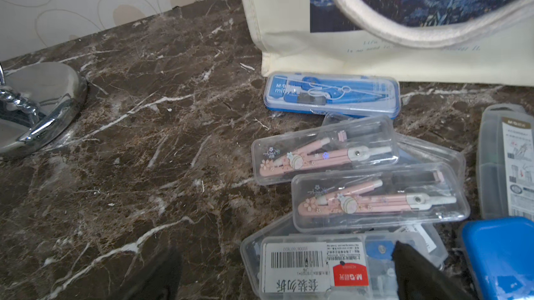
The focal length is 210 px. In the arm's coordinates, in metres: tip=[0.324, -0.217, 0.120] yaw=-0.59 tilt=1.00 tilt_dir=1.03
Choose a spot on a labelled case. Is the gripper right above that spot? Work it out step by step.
Labelled case: at (298, 268)
Where the gripper would land: (294, 261)
Offset right in the image: about 0.003 m
Offset up in the image: about -0.004 m
Image right, in the arm's axes = (cos(yaw), sin(yaw)) = (cos(-0.59), sin(-0.59)) = (0.831, -0.556)
Image up, in the arm's axes = (-sin(yaw), cos(yaw)) = (0.556, 0.831)
Move = offset right * image right + offset up * image up = 0.003 * (0.831, -0.556) + (-0.004) * (0.556, 0.831) = (0.000, -0.005) m
New position = tip + move = (0.324, -0.217) + (0.000, -0.005) = (0.324, -0.222) m
Length of the move = sqrt(0.000^2 + (-0.005)^2) = 0.005 m
Lined up (within 0.02 m)? 0.005 < 0.02, so yes
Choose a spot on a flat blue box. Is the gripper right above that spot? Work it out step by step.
Flat blue box: at (517, 275)
Where the gripper would land: (294, 261)
Offset right in the image: about 0.154 m
Offset up in the image: about -0.009 m
Image right, in the arm's axes = (cos(yaw), sin(yaw)) = (cos(-0.59), sin(-0.59)) = (0.831, -0.556)
Image up, in the arm's axes = (-sin(yaw), cos(yaw)) = (0.556, 0.831)
Move = offset right * image right + offset up * image up = 0.154 * (0.831, -0.556) + (-0.009) * (0.556, 0.831) = (0.123, -0.093) m
New position = tip + move = (0.324, -0.217) + (0.123, -0.093) = (0.447, -0.310) m
Length of the move = sqrt(0.123^2 + (-0.093)^2) = 0.154 m
Lined up (within 0.02 m)? 0.154 >= 0.02, so no
